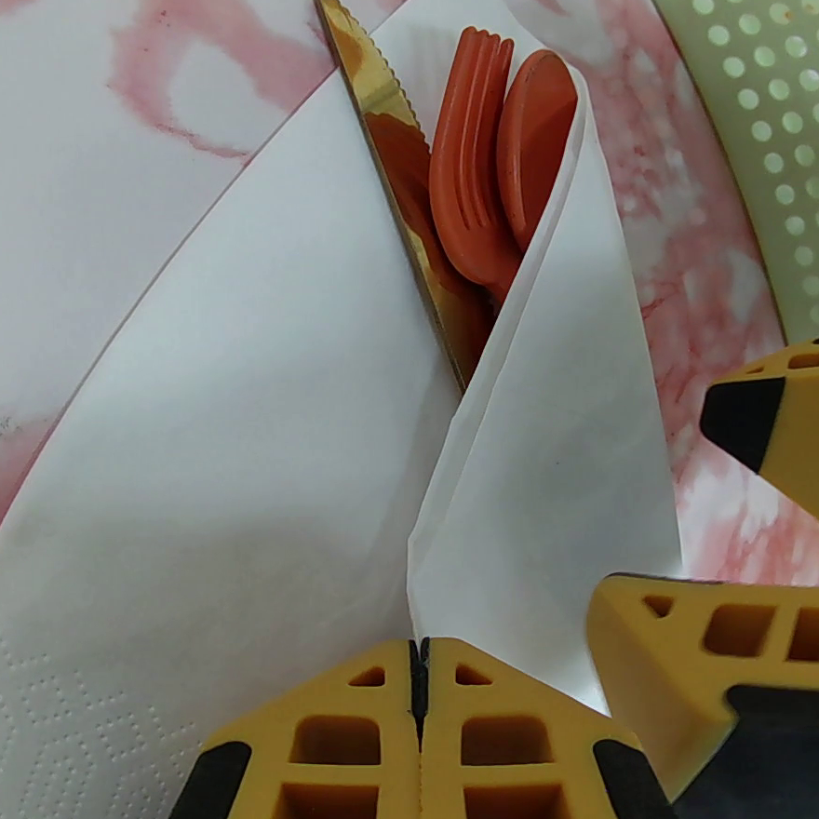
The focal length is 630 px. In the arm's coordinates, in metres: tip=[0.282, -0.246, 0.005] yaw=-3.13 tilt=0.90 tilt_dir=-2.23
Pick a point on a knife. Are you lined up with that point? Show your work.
Knife: pixel (378, 117)
Spot straight below the gripper: (369, 639)
Gap right in the image ~ -0.002 m
Gap up in the image ~ 0.090 m
Image right, in the arm's axes = (cos(yaw), sin(yaw)) = (cos(-3.13), sin(-3.13)) = (-1.000, -0.012)
Image up, in the arm's axes = (-sin(yaw), cos(yaw)) = (0.012, -1.000)
Move = gap right * image right + gap up * image up = -0.002 * (-1.000, -0.012) + 0.090 * (0.012, -1.000) = (0.003, -0.090) m
Target = tip + move = (0.282, -0.246) + (0.003, -0.090) = (0.285, -0.336) m
Length of the move = sqrt(0.003**2 + (-0.090)**2) = 0.090 m
Lined up (within 0.02 m)? 0.090 >= 0.02, so no
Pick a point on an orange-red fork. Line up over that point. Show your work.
Orange-red fork: pixel (466, 147)
Spot straight below the gripper: (369, 639)
Gap right in the image ~ 0.012 m
Gap up in the image ~ 0.085 m
Image right, in the arm's axes = (cos(yaw), sin(yaw)) = (cos(-3.13), sin(-3.13)) = (-1.000, -0.012)
Image up, in the arm's axes = (-sin(yaw), cos(yaw)) = (0.012, -1.000)
Move = gap right * image right + gap up * image up = 0.012 * (-1.000, -0.012) + 0.085 * (0.012, -1.000) = (-0.011, -0.085) m
Target = tip + move = (0.282, -0.246) + (-0.011, -0.085) = (0.271, -0.331) m
Length of the move = sqrt((-0.011)**2 + (-0.085)**2) = 0.086 m
Already lined up (within 0.02 m)? 0.086 >= 0.02, so no
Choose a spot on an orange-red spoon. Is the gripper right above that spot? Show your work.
Orange-red spoon: pixel (540, 128)
Spot straight below the gripper: (369, 639)
Gap right in the image ~ 0.025 m
Gap up in the image ~ 0.092 m
Image right, in the arm's axes = (cos(yaw), sin(yaw)) = (cos(-3.13), sin(-3.13)) = (-1.000, -0.012)
Image up, in the arm's axes = (-sin(yaw), cos(yaw)) = (0.012, -1.000)
Move = gap right * image right + gap up * image up = 0.025 * (-1.000, -0.012) + 0.092 * (0.012, -1.000) = (-0.024, -0.092) m
Target = tip + move = (0.282, -0.246) + (-0.024, -0.092) = (0.258, -0.338) m
Length of the move = sqrt((-0.024)**2 + (-0.092)**2) = 0.095 m
Lined up (within 0.02 m)? 0.095 >= 0.02, so no
